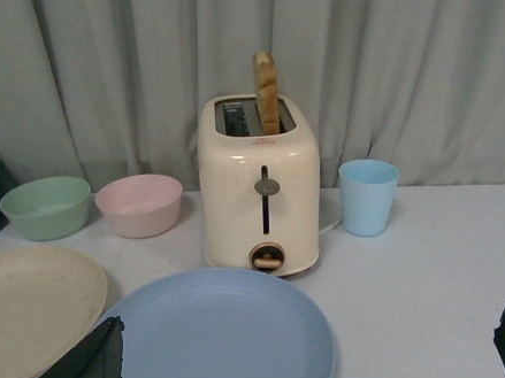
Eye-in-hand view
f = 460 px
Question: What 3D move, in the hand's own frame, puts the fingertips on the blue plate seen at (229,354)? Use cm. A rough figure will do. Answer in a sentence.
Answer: Shift 3 cm left, 26 cm down and 23 cm forward.

